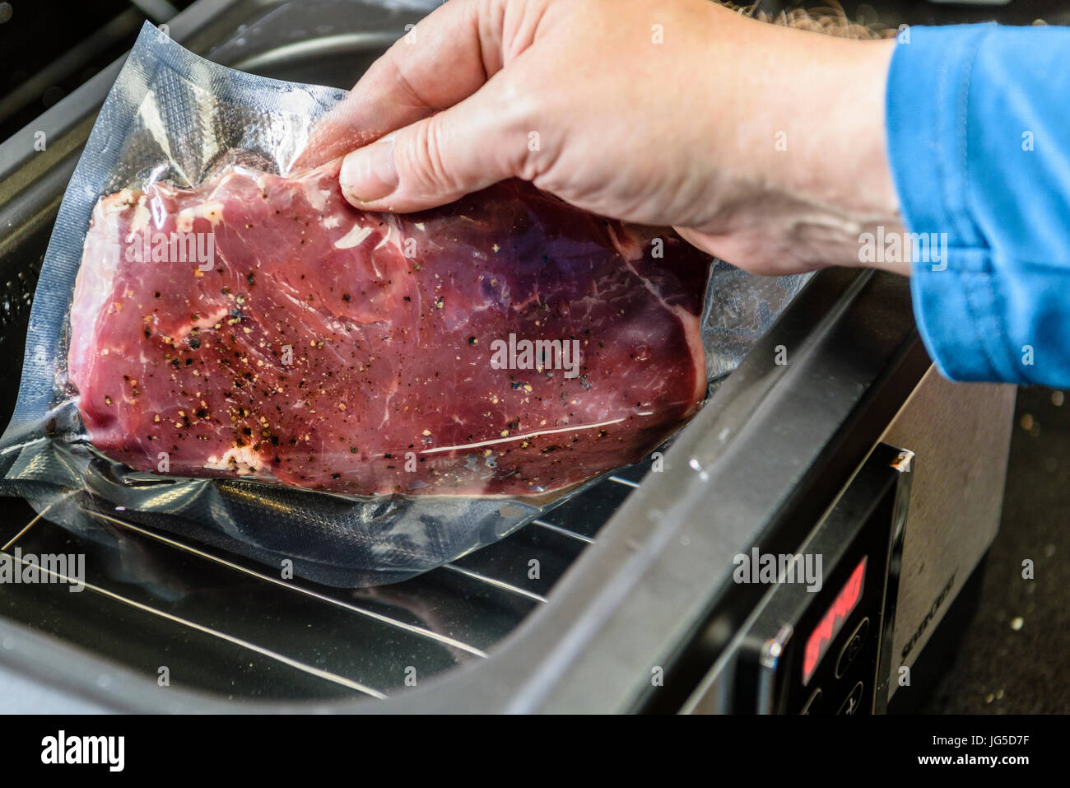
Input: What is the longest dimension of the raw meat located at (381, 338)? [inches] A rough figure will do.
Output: 8 in
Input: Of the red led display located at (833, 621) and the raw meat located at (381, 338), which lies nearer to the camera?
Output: the red led display
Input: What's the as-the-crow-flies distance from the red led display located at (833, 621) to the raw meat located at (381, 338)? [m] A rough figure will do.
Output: 0.16 m
